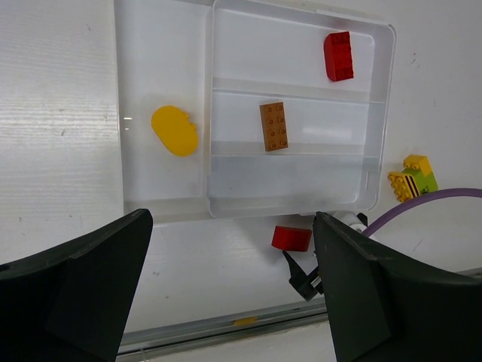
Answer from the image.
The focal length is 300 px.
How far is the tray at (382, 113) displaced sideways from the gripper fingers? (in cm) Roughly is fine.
Right by 21 cm
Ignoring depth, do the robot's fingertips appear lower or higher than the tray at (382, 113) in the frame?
Lower
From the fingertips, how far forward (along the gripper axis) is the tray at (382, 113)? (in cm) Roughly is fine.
27 cm
